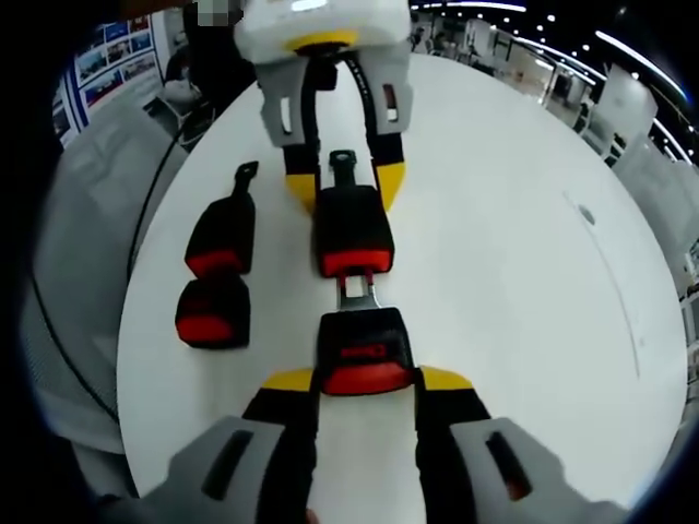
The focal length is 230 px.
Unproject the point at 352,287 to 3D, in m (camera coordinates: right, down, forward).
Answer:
(-0.003, 0.014, 0.156)

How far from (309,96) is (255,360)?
17.3 centimetres

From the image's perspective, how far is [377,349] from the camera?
108mm

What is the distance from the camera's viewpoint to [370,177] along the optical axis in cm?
22.1

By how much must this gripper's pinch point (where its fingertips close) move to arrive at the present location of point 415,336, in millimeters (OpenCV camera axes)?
(34, -17, 16)

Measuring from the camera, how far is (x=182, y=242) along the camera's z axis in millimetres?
181

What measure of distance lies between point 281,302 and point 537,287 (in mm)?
212

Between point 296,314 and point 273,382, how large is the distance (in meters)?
0.067

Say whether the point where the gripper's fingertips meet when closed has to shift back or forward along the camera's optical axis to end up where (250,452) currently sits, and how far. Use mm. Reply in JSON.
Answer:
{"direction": "back", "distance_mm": 82}

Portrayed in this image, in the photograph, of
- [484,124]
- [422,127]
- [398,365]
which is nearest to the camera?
[398,365]

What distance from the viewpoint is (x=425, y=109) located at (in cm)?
33.5

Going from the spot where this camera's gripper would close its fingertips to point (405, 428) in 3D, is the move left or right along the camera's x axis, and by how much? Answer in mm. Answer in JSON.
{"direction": "right", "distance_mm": 25}

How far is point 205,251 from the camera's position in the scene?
134 millimetres

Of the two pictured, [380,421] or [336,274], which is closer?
[380,421]

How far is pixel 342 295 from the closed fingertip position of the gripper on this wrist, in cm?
5.0

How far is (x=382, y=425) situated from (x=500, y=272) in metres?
0.147

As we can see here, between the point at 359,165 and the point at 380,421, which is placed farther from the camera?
the point at 359,165

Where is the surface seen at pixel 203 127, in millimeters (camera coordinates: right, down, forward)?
(-1131, -1034, 1186)

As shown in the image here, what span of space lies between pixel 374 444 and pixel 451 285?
0.398 feet

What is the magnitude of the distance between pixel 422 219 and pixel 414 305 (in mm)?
79

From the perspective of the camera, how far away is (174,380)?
117mm

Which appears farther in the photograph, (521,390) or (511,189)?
(511,189)

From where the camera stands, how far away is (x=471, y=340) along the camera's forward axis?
5.47 inches

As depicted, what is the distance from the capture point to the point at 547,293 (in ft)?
0.507

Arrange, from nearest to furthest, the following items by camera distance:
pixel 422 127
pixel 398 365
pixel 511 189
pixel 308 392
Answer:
pixel 308 392
pixel 398 365
pixel 511 189
pixel 422 127

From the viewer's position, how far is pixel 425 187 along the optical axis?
0.214 m

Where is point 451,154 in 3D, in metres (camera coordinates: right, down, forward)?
(0.120, -0.144, 0.252)
